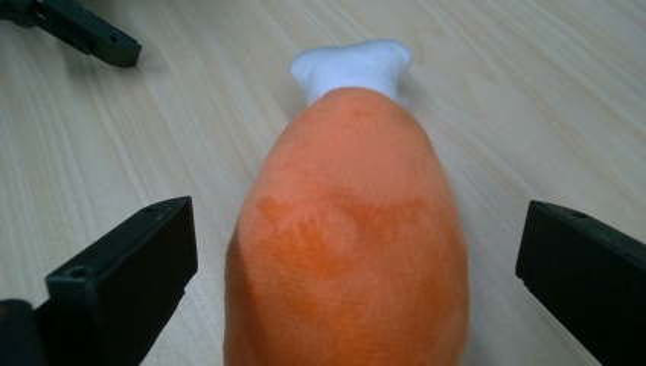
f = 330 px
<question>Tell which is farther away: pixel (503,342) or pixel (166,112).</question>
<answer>Pixel (166,112), by depth.</answer>
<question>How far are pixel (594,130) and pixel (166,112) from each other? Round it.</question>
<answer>I'd say 21 cm.</answer>
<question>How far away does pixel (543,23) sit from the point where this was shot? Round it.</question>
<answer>About 18 cm.</answer>
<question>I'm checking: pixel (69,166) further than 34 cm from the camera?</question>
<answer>no</answer>
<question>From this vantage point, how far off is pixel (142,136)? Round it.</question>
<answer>Its depth is about 17 cm.</answer>
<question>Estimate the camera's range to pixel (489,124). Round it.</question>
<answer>16 cm.</answer>
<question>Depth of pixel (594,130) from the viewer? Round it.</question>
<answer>15 cm or so.</answer>
